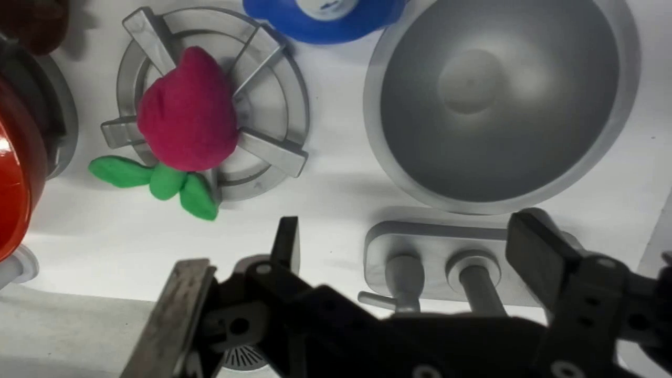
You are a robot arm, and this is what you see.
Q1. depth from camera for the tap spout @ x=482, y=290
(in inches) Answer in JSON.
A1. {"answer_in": 9.8}

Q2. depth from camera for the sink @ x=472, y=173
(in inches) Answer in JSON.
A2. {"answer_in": 10.5}

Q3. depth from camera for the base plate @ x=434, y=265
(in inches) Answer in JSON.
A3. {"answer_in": 11.1}

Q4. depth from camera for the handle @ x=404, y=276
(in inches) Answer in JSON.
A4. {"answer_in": 10.3}

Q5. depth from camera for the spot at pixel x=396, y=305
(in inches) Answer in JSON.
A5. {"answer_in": 9.6}

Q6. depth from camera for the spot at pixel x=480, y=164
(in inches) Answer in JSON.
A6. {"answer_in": 10.4}

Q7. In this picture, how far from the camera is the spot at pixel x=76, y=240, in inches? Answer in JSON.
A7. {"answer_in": 13.0}

